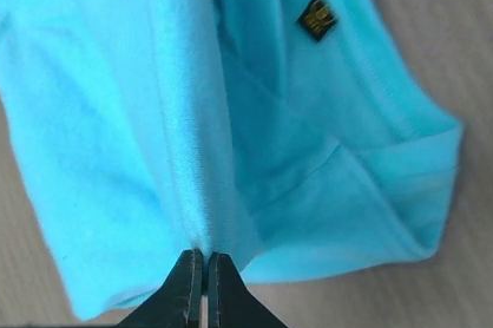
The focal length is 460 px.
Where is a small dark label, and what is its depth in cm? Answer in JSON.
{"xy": [316, 20], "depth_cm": 22.7}
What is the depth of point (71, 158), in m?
0.264
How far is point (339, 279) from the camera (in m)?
0.238
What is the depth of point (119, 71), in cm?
24.3
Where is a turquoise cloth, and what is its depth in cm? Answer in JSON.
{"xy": [183, 120], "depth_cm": 15.2}
